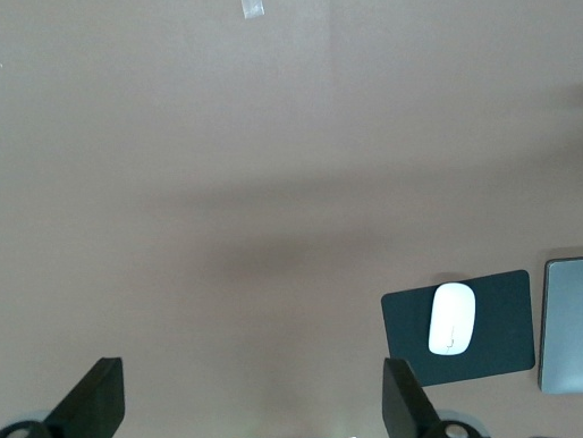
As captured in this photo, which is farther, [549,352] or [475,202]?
[549,352]

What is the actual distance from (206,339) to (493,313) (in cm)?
41.5

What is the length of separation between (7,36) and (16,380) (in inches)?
20.00

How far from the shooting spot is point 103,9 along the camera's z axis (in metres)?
0.519

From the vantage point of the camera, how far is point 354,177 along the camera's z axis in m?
0.579

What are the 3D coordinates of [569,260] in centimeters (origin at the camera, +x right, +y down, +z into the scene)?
(37.8, 5.6, 60.4)

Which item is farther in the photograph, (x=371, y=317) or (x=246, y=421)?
(x=246, y=421)

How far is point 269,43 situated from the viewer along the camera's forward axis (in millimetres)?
530

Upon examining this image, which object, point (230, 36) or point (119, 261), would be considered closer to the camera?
point (230, 36)

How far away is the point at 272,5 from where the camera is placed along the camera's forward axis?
0.516 meters

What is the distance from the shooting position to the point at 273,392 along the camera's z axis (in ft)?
2.227

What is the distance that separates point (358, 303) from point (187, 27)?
0.432m

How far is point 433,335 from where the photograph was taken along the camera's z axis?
0.635 meters

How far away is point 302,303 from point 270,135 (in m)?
0.242

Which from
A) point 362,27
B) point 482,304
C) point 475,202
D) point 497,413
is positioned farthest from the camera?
point 497,413

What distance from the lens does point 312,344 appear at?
2.142 ft

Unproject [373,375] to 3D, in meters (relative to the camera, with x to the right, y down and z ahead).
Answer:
(0.123, 0.233, 0.668)

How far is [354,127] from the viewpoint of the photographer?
55.9cm

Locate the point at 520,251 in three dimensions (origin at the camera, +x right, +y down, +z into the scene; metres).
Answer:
(0.312, 0.044, 0.606)

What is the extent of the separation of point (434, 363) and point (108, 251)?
500mm

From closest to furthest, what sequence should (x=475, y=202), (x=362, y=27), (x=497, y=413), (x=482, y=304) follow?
(x=362, y=27), (x=475, y=202), (x=482, y=304), (x=497, y=413)

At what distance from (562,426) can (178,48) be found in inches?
30.74

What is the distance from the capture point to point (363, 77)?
541mm
